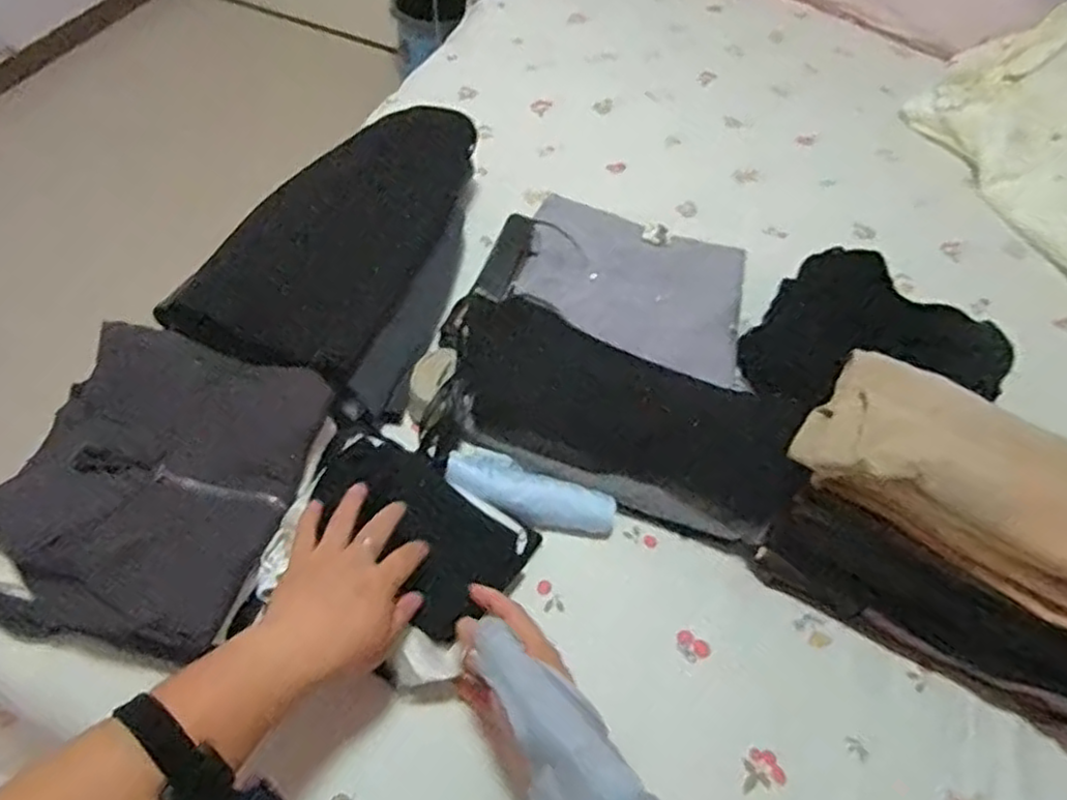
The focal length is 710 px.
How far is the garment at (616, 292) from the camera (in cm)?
82.8
